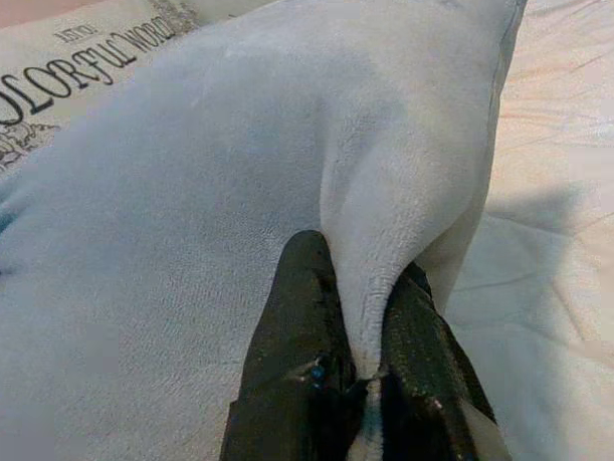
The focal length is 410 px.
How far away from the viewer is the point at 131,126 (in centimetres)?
12.4

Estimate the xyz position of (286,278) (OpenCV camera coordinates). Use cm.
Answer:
(-0.4, 0.9, 7.3)

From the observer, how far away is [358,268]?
7.0cm

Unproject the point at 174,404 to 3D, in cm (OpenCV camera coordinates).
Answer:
(-2.8, 3.6, 8.5)

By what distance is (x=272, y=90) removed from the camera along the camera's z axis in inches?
4.64

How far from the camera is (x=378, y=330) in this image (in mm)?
64

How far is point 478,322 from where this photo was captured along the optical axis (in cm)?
30.5

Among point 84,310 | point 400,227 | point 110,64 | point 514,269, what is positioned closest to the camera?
point 400,227

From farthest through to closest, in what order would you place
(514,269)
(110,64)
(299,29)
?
(110,64), (514,269), (299,29)

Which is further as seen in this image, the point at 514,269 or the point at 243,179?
the point at 514,269

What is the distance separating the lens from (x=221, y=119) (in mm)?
119

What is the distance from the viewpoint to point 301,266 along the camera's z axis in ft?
0.242

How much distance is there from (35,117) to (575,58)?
0.686 m

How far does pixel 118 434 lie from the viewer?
85mm

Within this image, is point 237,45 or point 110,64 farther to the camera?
point 110,64

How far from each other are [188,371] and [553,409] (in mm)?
244

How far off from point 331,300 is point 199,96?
8.5 cm

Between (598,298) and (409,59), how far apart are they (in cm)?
25.0

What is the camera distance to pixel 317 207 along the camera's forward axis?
4.04 inches

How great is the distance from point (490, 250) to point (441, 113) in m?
0.286

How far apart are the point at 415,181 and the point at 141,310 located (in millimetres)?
71

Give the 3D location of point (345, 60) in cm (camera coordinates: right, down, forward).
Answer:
(1.1, -4.9, 11.6)

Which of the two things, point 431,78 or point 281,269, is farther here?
point 431,78
